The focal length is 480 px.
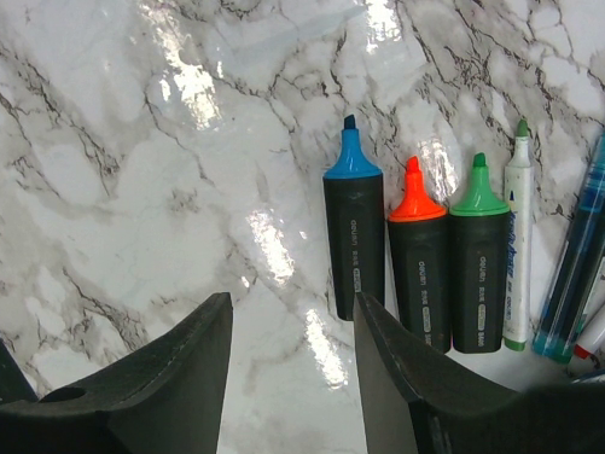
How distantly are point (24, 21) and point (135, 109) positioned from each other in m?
0.065

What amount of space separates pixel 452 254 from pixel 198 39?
0.504 ft

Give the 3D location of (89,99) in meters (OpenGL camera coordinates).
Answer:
(-0.103, 0.062, -0.233)

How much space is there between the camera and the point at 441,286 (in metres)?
0.224

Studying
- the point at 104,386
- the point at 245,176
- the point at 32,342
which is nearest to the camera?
the point at 104,386

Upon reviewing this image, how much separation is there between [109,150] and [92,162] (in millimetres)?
12

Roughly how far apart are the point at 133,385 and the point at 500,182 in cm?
19.2

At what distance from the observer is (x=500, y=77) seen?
0.209m

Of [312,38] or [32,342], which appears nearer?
[312,38]

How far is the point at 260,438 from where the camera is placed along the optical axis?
10.78 inches

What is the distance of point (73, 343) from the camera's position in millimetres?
271

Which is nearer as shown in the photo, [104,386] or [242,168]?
[104,386]

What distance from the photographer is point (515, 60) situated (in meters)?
0.207

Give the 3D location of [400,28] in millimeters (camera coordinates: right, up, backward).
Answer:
(43, 87, -209)

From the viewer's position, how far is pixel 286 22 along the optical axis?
8.41 inches

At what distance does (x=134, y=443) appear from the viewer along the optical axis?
6.8 cm

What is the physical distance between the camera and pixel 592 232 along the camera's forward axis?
0.213m

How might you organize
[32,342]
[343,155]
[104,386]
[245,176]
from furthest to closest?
1. [32,342]
2. [245,176]
3. [343,155]
4. [104,386]

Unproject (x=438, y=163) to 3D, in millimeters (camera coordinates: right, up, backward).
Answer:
(64, 30, -222)

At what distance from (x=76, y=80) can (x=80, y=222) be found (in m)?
0.072

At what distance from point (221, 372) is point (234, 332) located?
12.8cm

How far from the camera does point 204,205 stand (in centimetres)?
24.0
